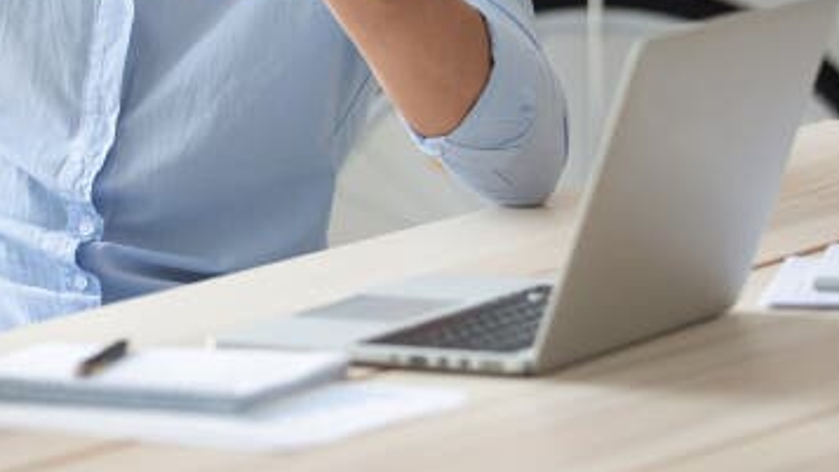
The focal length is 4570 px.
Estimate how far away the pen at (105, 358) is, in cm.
254.9
